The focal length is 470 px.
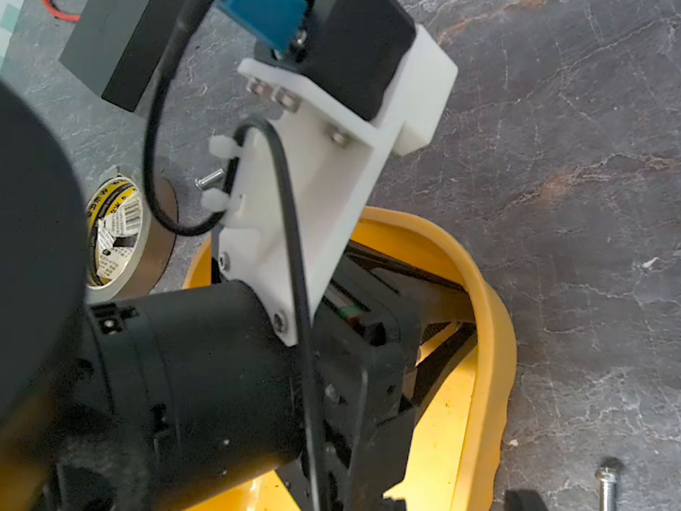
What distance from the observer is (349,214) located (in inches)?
5.26

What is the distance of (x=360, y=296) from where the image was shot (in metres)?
0.144

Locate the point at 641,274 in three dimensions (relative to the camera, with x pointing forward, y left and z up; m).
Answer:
(0.180, -0.129, -0.007)

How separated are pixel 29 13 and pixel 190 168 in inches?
15.83

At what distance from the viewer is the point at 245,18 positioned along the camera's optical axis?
0.122 m

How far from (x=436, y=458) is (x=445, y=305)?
0.084 meters

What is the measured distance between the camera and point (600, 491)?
17.1 cm

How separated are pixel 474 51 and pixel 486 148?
0.185 ft

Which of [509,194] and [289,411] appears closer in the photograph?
[289,411]

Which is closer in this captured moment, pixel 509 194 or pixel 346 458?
pixel 346 458

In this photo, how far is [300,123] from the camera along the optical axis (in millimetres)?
139

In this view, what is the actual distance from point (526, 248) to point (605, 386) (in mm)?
69

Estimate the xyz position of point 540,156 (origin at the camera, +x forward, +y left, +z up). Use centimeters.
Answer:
(22.0, -9.9, 4.6)

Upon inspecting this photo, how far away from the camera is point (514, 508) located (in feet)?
0.280

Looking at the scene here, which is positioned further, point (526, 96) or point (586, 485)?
point (526, 96)

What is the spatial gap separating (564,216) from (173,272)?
0.921ft

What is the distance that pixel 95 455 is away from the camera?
0.388 feet

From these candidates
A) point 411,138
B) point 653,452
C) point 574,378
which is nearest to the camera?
point 411,138

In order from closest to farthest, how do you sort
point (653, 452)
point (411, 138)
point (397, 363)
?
point (397, 363)
point (411, 138)
point (653, 452)

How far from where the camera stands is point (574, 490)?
181 millimetres

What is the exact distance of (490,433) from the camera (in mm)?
163

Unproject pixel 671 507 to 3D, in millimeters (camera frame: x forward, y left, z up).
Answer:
(157, -127, -91)

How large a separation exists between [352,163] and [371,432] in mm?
69
